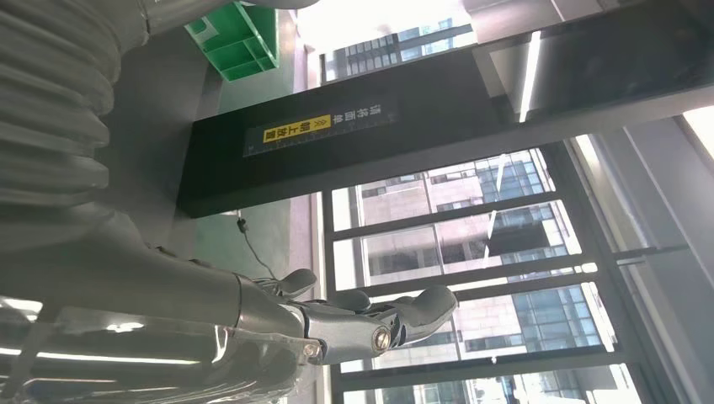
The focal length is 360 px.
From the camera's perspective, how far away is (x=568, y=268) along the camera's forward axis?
2.439m

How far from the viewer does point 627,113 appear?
384mm

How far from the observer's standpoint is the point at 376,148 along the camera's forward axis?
44.1 centimetres

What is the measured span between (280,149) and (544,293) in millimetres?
2517

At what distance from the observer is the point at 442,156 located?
433mm

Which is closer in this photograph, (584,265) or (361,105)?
(361,105)

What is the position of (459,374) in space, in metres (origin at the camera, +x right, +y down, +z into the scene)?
(0.708, 1.143, 2.460)

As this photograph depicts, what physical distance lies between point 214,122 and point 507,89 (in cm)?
40.9

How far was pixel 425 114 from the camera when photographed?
0.442 metres

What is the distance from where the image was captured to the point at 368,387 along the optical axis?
103.62 inches

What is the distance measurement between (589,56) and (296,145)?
0.363m

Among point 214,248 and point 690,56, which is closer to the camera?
point 690,56

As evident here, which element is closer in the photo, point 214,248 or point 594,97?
point 594,97

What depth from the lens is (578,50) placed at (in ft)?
1.371

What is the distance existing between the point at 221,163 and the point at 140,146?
0.326 feet

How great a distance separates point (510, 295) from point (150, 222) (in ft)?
8.480

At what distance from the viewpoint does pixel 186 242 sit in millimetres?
489

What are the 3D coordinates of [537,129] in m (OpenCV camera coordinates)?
(0.202, -0.086, 0.401)

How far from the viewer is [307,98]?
515 mm

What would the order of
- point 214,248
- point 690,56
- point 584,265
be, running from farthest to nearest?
1. point 584,265
2. point 214,248
3. point 690,56

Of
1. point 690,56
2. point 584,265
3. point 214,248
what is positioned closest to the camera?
point 690,56

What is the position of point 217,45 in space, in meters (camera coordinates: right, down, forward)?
(-0.248, -0.290, 0.649)

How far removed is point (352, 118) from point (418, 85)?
0.095 meters
